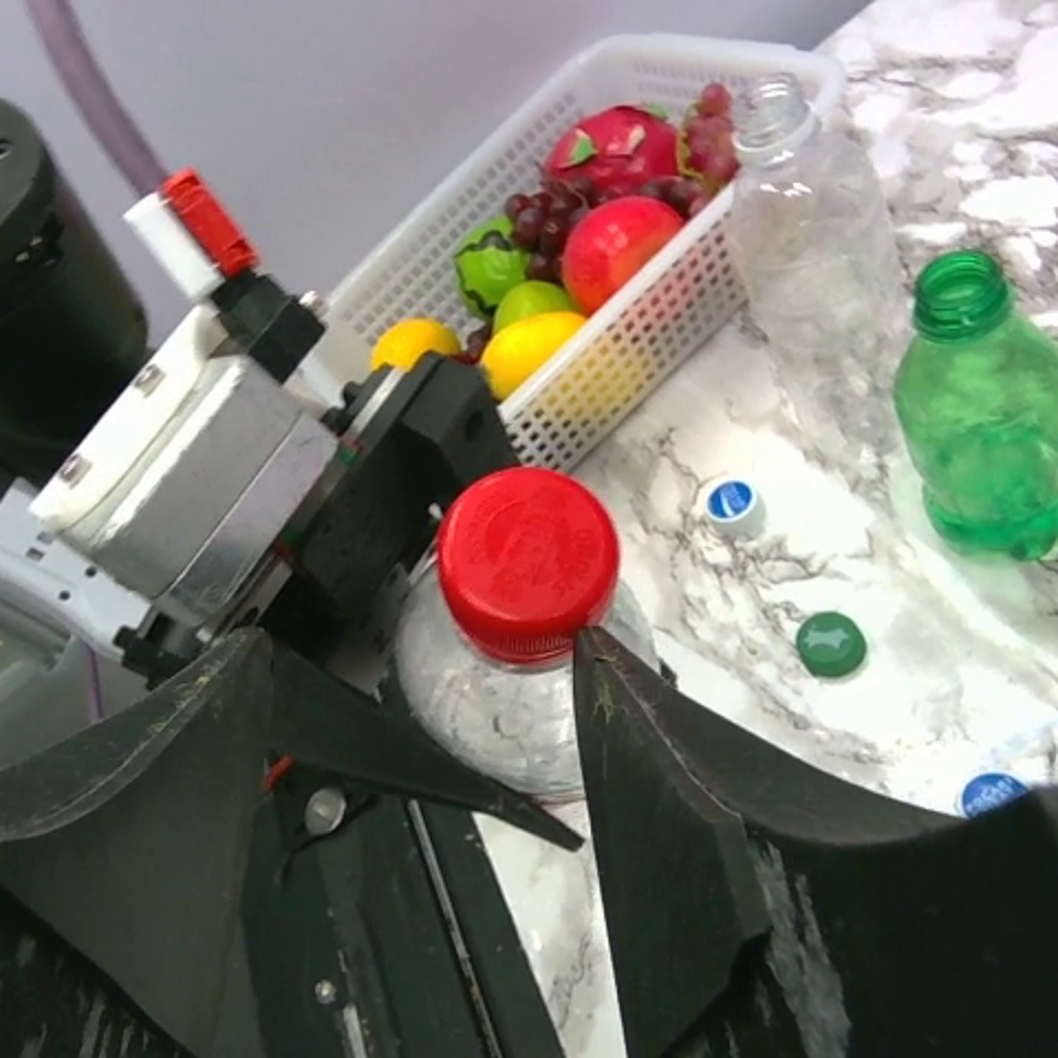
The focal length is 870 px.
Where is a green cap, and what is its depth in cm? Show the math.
Position in the image: (829, 638)
Edge pixels: (815, 614), (846, 675)
Size in the image = √((846 − 815)² + (675 − 614)²) = 68 px
Actual size ≈ 3.1 cm
Depth = focal length × actual size ÷ size in the image = 870 × 3.1 ÷ 68 = 39.7 cm
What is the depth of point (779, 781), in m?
0.080
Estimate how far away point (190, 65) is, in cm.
59.3
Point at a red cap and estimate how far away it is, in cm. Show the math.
Position in the image: (530, 549)
Edge pixels: (527, 468), (527, 662)
Size in the image = 662 − 468 = 194 px
Actual size ≈ 3.3 cm
Depth = focal length × actual size ÷ size in the image = 870 × 3.3 ÷ 194 = 14.8 cm
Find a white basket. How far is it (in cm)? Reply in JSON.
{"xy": [686, 292], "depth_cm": 51.8}
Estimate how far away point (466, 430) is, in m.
0.206
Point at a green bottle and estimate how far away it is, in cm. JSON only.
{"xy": [986, 386], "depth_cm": 31.2}
